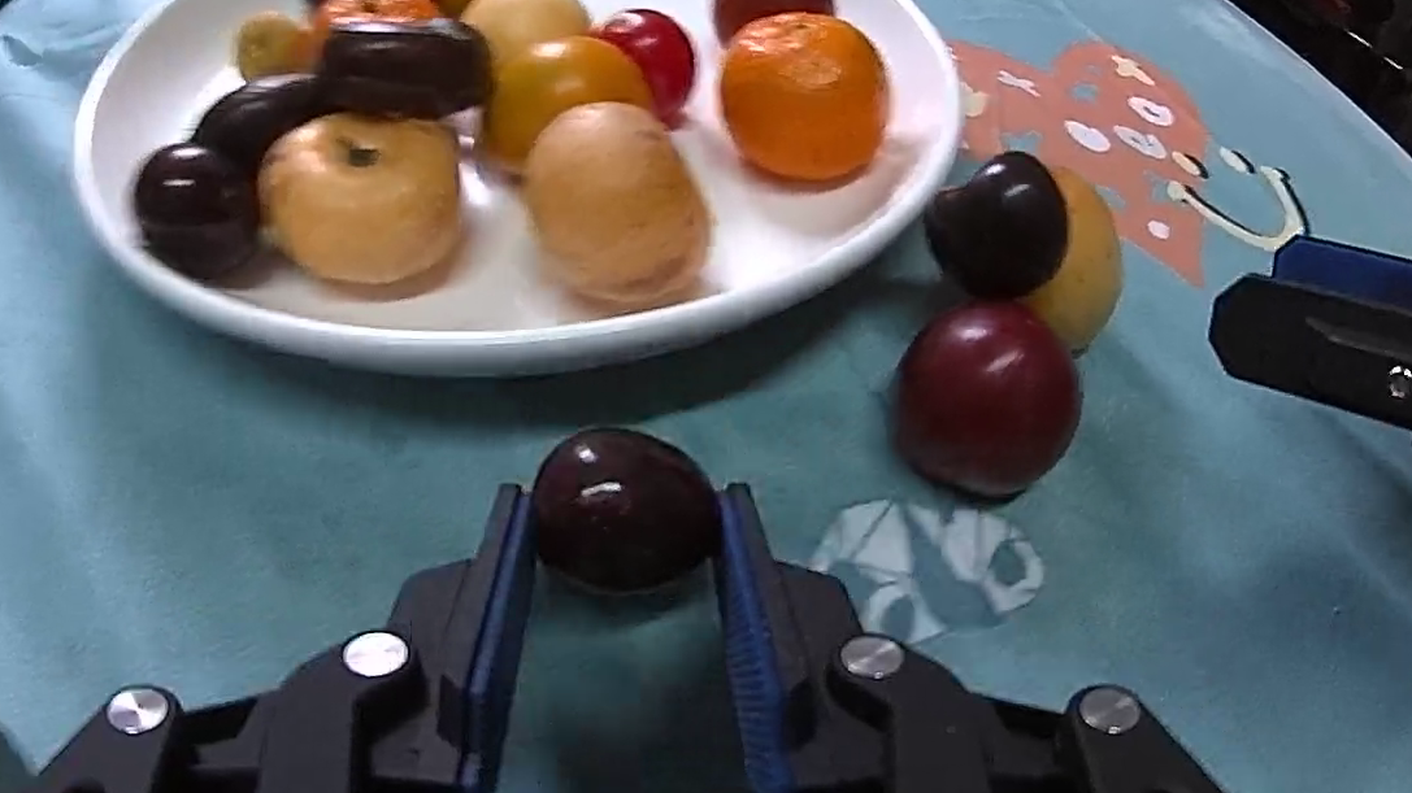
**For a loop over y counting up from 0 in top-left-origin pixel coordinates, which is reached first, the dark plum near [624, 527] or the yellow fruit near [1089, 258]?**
The yellow fruit.

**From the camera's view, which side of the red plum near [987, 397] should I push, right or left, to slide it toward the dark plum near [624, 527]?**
Right.

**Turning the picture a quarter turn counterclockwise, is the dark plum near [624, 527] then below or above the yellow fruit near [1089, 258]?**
Below.

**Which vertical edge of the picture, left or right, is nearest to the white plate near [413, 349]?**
Left.

